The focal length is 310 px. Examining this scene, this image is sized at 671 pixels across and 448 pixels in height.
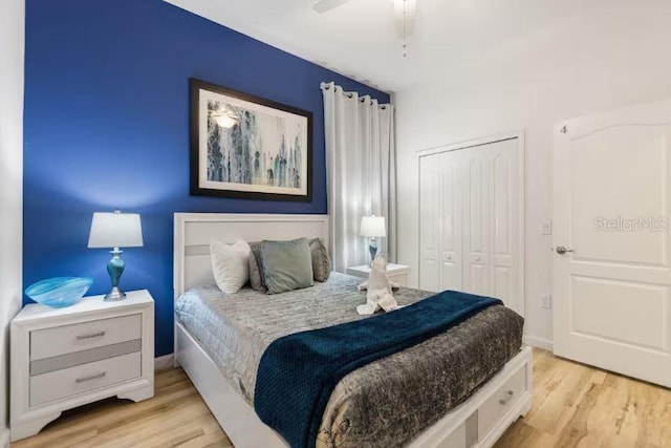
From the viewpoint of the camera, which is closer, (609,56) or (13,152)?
(13,152)

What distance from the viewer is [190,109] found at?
2.60 meters

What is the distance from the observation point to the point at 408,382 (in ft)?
3.72

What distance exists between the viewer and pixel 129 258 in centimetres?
234

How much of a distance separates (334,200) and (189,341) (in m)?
1.96

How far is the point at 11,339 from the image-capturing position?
5.44 feet

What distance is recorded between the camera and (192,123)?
8.53 feet

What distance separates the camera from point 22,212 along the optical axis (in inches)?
77.1

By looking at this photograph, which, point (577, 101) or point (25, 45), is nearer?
point (25, 45)

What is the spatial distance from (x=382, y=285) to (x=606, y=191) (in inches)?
79.5

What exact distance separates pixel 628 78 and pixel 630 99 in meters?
0.17

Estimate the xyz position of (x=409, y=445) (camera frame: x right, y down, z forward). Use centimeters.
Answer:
(26, 79, 112)

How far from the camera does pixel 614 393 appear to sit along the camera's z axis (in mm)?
2145

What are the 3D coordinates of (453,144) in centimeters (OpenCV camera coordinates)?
(133, -90, 354)

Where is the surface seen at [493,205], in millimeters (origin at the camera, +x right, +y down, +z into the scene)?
(1630, -195, 3234)

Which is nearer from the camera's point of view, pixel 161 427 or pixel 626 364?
pixel 161 427

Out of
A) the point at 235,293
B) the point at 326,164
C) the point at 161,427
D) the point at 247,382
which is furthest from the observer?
the point at 326,164

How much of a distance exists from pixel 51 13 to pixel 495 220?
3948mm

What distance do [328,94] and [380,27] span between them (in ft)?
2.93

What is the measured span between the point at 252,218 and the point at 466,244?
2302 mm

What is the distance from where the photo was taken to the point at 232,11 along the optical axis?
2547 mm

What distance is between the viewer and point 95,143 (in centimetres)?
221

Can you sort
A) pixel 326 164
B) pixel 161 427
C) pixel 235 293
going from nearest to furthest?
pixel 161 427 → pixel 235 293 → pixel 326 164
